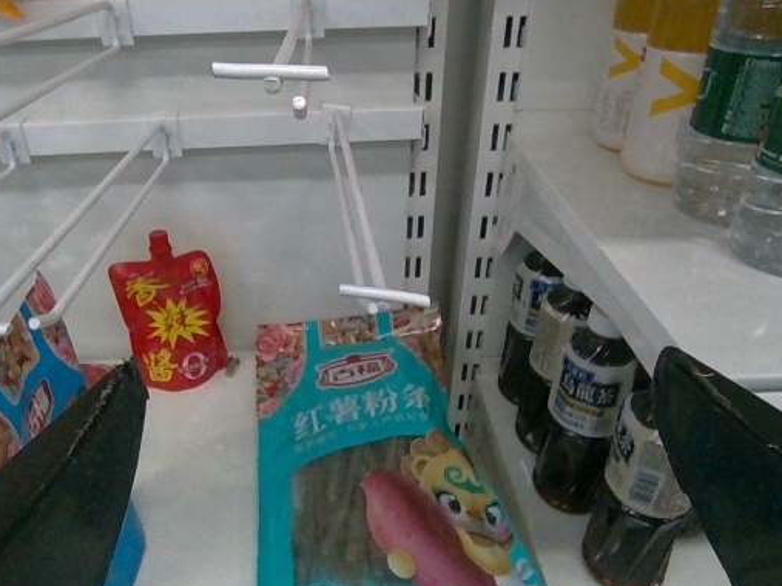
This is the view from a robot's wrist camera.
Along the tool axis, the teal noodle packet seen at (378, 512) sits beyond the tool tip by 21.4 cm.
